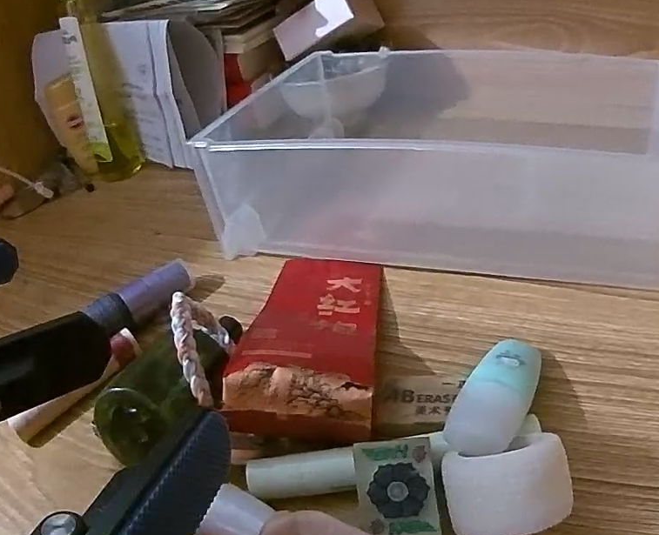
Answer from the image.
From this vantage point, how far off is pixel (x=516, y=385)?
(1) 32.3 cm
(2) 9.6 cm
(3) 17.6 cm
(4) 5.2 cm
(3) 17.6 cm

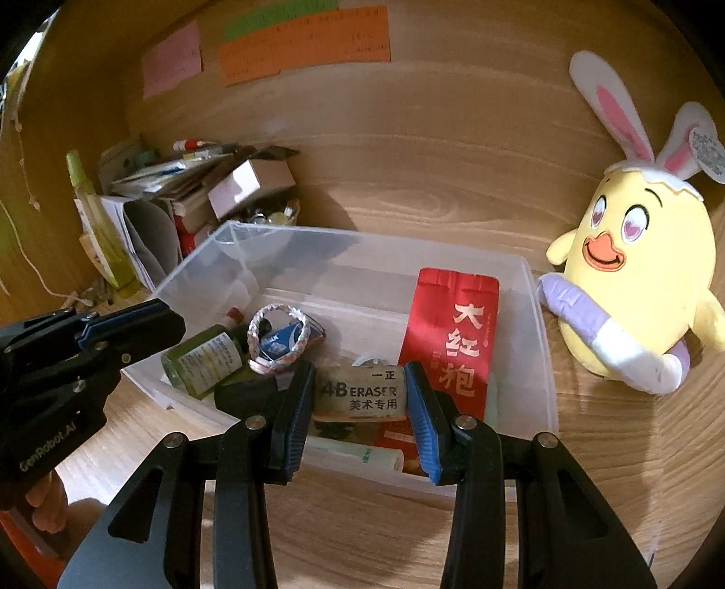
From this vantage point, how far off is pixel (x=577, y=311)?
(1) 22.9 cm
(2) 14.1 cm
(2) 14.1 cm

